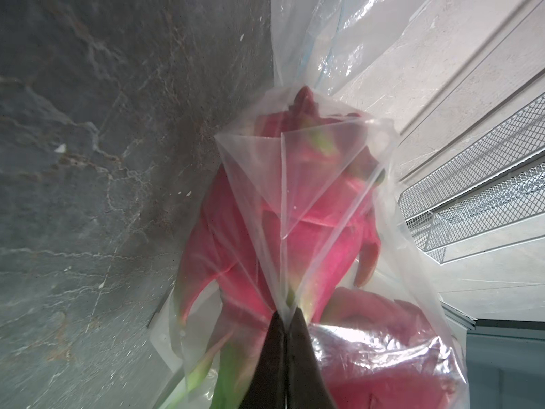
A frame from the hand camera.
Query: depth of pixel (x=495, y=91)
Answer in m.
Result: About 0.302 m.
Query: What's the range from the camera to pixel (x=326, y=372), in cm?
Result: About 11.0 cm.
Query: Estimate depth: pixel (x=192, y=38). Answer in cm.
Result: About 10.8 cm.
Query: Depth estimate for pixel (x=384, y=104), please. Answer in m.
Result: About 0.399 m.
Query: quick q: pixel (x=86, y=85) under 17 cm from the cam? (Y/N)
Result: Y.
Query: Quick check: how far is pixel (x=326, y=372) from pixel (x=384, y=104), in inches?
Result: About 16.5 in.
